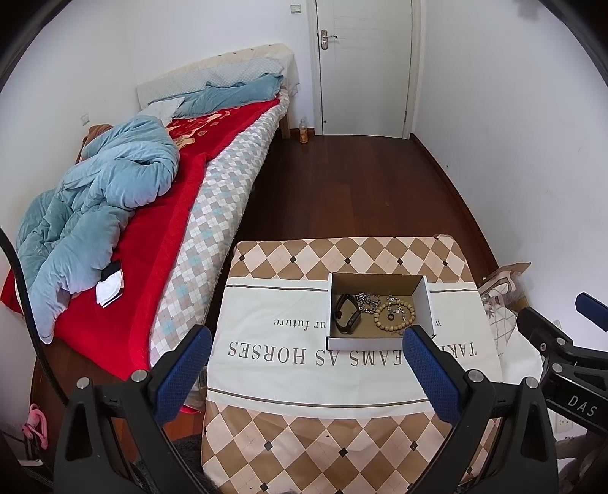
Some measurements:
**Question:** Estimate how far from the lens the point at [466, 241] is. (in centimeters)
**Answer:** 111.1 centimeters or so.

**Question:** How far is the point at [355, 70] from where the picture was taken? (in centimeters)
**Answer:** The camera is 147.8 centimeters from the point at [355, 70].

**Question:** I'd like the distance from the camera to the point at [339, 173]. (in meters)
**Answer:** It's about 1.558 meters away.

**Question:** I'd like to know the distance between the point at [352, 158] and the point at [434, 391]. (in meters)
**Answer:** 1.847 meters or so.

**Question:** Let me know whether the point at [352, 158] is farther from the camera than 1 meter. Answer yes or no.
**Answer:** Yes.

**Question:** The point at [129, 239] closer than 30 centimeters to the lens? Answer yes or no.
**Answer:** No.

